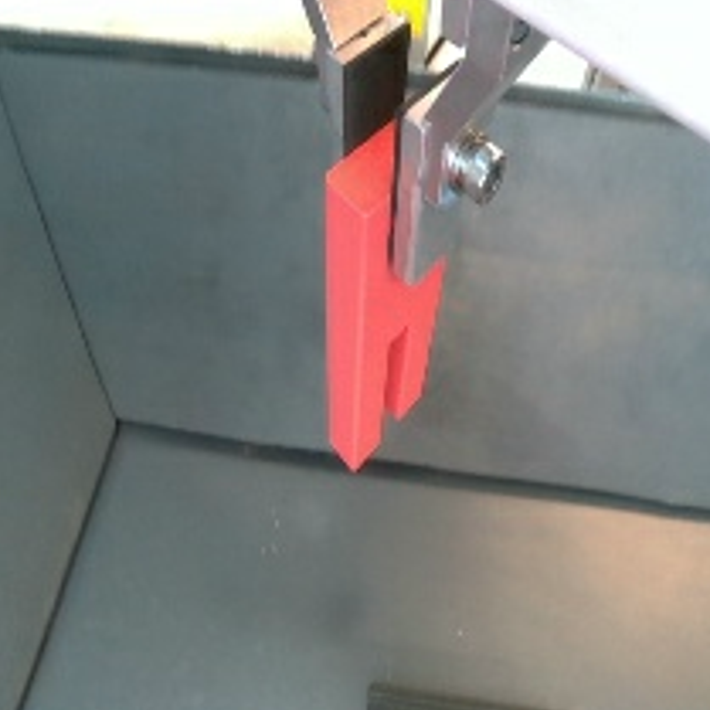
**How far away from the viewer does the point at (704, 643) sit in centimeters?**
34.5 centimeters

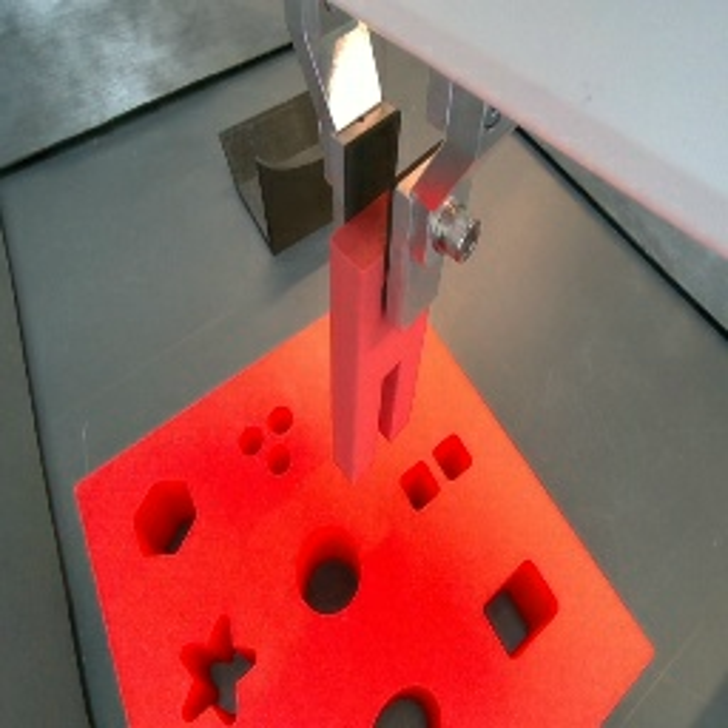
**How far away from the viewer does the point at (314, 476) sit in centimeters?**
26.0 centimeters

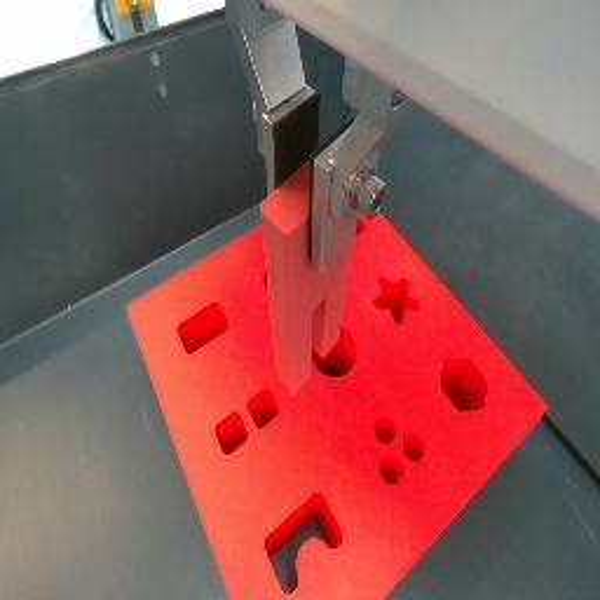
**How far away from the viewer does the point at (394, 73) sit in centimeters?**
7.5 centimeters

